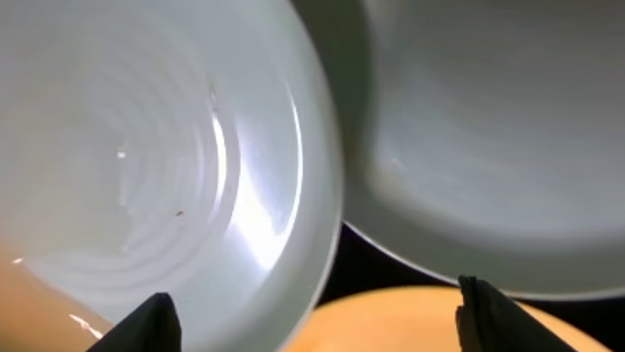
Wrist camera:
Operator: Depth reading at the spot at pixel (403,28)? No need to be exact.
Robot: Around 0.18 metres
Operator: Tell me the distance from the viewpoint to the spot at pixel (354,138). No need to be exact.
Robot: Around 0.19 metres
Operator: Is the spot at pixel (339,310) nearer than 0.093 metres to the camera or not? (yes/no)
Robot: No
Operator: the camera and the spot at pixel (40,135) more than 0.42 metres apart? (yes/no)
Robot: No
